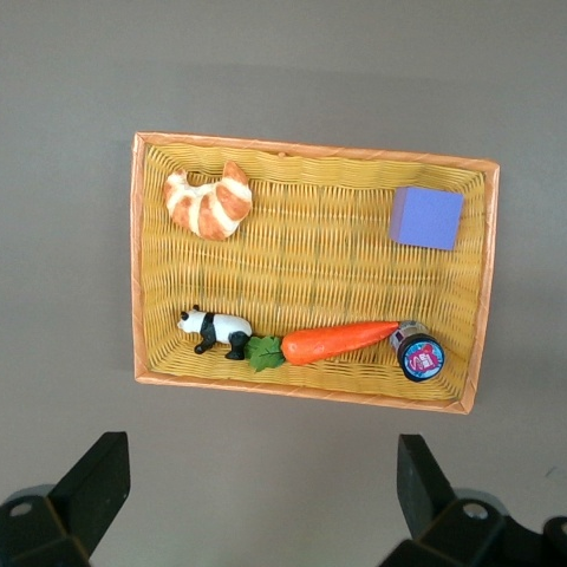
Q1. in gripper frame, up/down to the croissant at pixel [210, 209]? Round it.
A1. Up: 12cm.

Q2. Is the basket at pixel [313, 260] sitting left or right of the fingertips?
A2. Right.

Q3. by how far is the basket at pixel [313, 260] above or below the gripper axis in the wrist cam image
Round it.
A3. Up: 6cm.

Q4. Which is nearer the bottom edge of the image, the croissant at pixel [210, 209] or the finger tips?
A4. The finger tips.

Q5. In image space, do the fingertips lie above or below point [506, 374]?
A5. Below.

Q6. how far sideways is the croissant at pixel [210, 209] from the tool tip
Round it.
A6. Left: 8cm.

